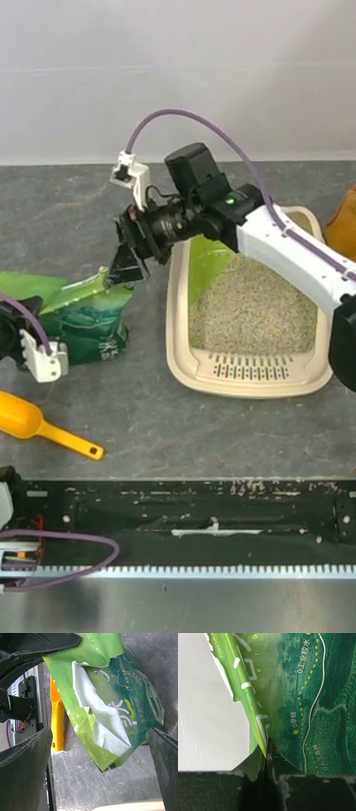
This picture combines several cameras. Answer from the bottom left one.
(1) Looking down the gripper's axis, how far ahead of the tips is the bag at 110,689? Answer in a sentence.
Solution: Measured along the approach axis, the fingertips are short of the bag at 110,689 by 6.1 centimeters.
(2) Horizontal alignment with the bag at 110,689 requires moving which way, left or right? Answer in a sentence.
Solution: From the hand's current position, the bag at 110,689 is to the right.
